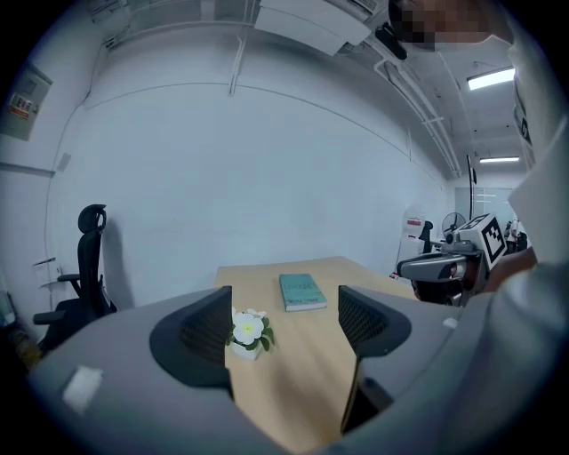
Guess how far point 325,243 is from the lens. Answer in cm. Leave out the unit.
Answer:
110
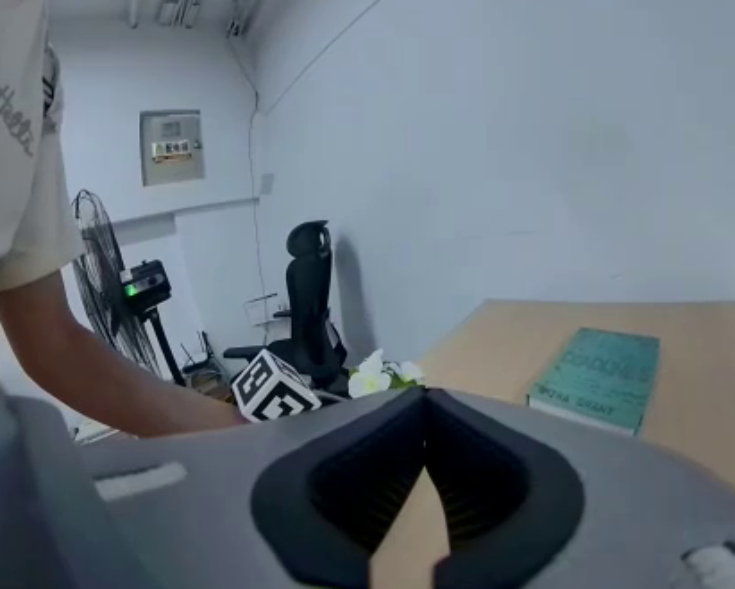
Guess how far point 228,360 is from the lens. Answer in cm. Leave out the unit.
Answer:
200
